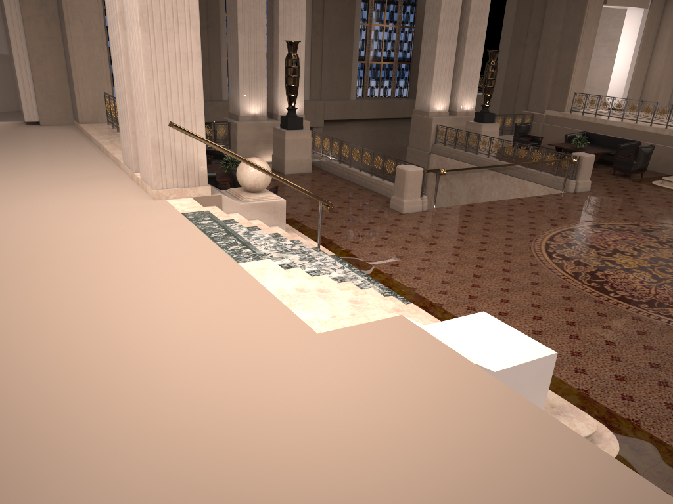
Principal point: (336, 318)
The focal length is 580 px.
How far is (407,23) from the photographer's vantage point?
23256mm

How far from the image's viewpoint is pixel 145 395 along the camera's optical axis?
11.3ft

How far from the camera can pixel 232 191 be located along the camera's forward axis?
27.4 ft

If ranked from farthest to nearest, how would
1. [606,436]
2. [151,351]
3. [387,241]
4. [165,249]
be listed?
[387,241] → [165,249] → [606,436] → [151,351]

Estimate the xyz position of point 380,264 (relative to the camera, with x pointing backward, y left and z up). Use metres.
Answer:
(-8.37, -0.64, 0.78)

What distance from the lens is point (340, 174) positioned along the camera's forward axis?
13375 mm

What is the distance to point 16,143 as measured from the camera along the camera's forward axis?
10148mm

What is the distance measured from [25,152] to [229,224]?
4817mm

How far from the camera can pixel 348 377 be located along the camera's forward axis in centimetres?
372

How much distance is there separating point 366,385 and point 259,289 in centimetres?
168

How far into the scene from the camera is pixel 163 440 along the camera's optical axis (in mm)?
3068

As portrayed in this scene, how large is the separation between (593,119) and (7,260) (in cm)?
1703

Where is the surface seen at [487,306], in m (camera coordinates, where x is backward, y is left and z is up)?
(-7.21, -1.89, 0.15)

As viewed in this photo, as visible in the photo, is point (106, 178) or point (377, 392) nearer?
point (377, 392)

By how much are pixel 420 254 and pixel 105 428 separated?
6436 millimetres

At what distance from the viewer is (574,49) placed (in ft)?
58.1

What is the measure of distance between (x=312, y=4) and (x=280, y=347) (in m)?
19.9

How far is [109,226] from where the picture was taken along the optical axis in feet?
20.5

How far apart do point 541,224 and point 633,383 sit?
18.3 ft

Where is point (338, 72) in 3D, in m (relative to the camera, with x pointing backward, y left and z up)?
(-21.91, -0.09, 9.32)

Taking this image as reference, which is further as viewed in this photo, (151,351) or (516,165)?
(516,165)

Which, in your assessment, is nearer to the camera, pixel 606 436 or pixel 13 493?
pixel 13 493

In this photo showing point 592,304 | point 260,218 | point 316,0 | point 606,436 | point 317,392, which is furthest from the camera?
point 316,0
